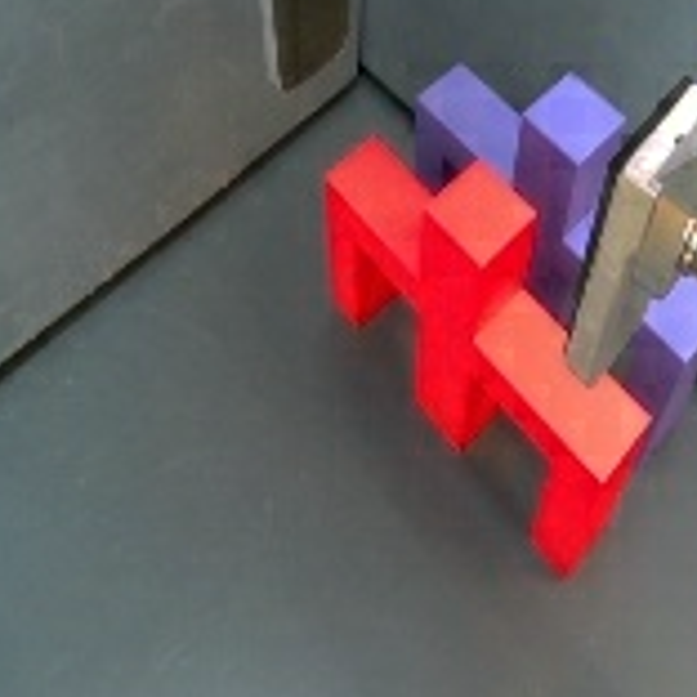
Roughly how far is the point at (x=46, y=413) from the dark floor seen at (x=104, y=592) in the actual scene (metres)? Answer: 0.080 m
Estimate depth: the dark floor seen at (x=104, y=592). (in metres) Answer: 0.306 m
Range to the point at (x=538, y=395) (metres)? Answer: 0.260 m
Tell me how far into the scene the point at (x=382, y=440) sits, measured from the camera. (in metres) Answer: 0.334 m
Farther one, the point at (x=645, y=627) or the point at (x=46, y=413)? Answer: the point at (x=46, y=413)
